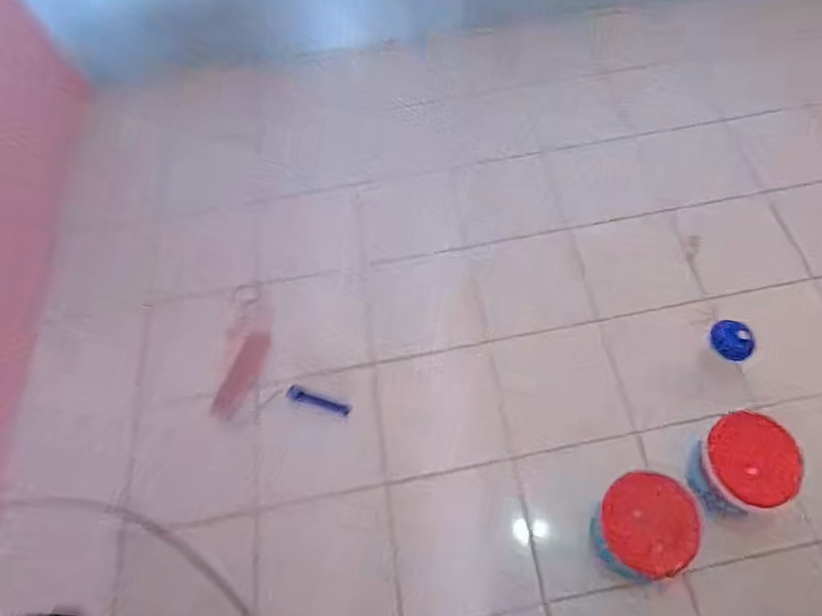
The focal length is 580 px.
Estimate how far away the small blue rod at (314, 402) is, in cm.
155.5
